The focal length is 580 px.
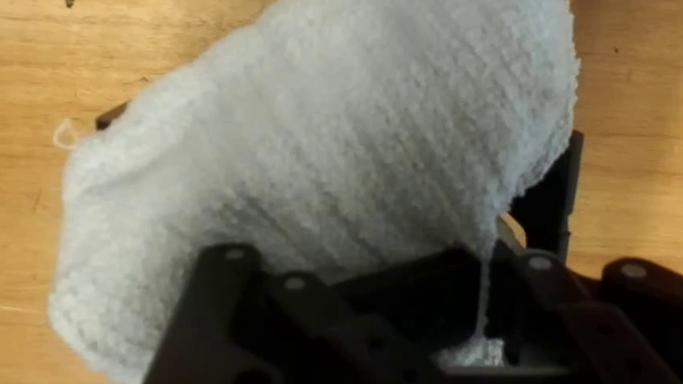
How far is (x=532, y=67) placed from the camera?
0.438 ft

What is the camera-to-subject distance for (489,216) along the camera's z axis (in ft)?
0.455

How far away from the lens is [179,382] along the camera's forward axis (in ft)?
0.300

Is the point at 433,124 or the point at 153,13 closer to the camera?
the point at 433,124

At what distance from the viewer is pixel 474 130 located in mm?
134

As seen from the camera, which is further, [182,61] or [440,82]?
[182,61]

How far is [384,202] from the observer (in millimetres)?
139

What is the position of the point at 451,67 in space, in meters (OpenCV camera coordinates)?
(0.025, -0.029, 0.132)

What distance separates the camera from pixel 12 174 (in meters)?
0.290

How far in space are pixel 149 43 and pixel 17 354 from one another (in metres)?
0.183

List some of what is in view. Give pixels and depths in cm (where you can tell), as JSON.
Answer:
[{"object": "box", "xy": [561, 188]}, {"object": "towel", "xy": [359, 94], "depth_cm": 13.6}]

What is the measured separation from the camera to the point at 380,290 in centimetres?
11.9

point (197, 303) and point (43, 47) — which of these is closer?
point (197, 303)

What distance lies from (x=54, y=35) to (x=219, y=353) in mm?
231

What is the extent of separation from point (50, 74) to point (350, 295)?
225 millimetres

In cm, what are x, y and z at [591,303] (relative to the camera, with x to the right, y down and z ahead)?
(4.5, 2.0, 10.5)

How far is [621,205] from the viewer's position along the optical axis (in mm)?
313

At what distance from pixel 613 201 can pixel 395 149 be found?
0.730 ft
